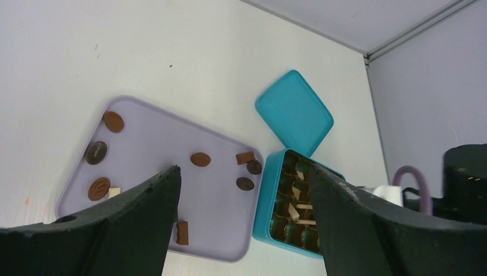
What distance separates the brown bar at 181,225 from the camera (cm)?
Around 39.2 centimetres.
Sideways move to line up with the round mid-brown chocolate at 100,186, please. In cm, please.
That's 20.9 centimetres to the left.
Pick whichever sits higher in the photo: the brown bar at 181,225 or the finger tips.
The finger tips are higher in the photo.
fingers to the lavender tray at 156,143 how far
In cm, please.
About 31.5 centimetres from the lavender tray at 156,143.
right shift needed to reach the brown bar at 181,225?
no
